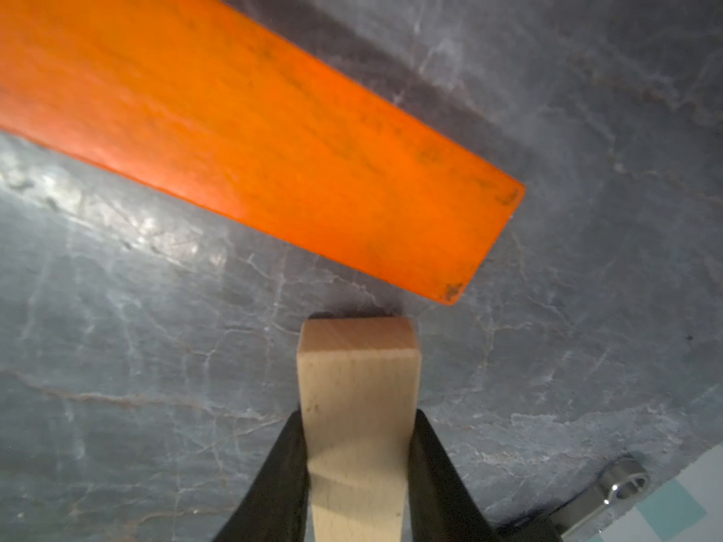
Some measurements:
I'd like the distance from the camera to the orange bar seen at (223, 141). In inches, please. Return JSON.
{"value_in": 2.0}
camera to the tan bar seen at (358, 376) distance pls
In inches, please. Return JSON.
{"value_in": 3.0}
How far does the desk seen at (121, 376) lie from the point of view of this shot in inches? Return JSON.
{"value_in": 3.2}
Which has more distance from the camera: pixel (619, 282) or pixel (631, 409)? Return JSON.
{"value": "pixel (631, 409)"}
Find the distance between pixel (254, 448) and the camera. In inches, please. Return JSON.
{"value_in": 4.0}
What's the distance to pixel (625, 281) from the camera position in inches? Return JSON.
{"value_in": 3.7}
i need the depth for pixel (708, 180)
In inches, please. Return JSON.
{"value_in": 3.3}
Distance of the desk seen at (121, 376) relative to pixel (625, 281) in inches? Return JSON.
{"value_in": 5.9}
